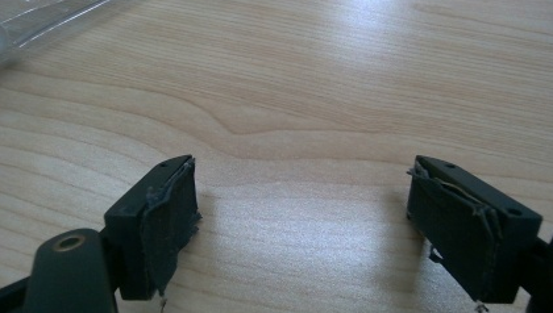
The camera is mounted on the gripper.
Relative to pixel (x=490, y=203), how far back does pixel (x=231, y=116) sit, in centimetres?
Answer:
6.7
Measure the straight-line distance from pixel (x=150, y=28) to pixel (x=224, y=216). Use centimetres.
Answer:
11.6
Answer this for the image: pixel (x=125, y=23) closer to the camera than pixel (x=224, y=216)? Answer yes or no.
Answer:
no
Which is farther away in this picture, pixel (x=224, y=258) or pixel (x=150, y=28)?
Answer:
pixel (x=150, y=28)
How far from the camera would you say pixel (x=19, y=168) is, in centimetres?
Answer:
11.7
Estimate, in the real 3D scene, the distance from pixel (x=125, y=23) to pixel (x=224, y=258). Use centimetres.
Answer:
14.1
